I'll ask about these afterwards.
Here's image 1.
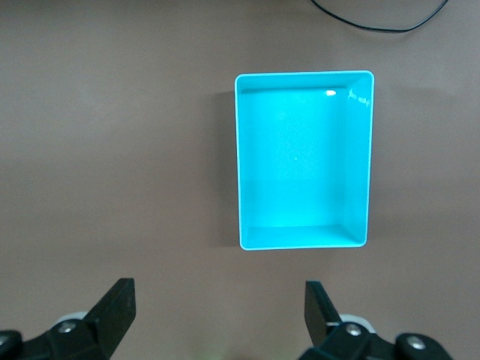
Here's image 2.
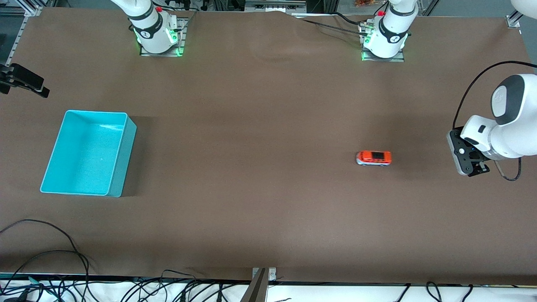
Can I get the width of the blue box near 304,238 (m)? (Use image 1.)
0.262 m
